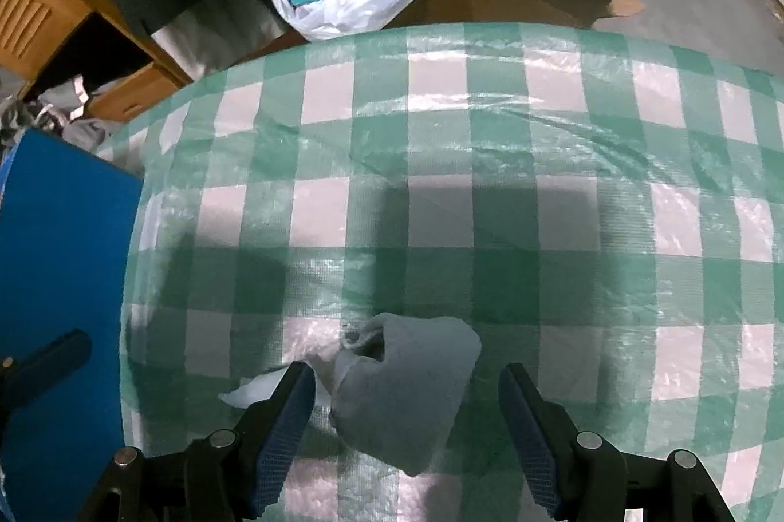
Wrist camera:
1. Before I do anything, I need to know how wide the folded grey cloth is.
around 4.4cm
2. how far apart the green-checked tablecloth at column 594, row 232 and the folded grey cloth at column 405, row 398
around 10.9cm
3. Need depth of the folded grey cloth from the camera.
around 10.5cm
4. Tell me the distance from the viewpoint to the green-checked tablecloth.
around 14.2cm
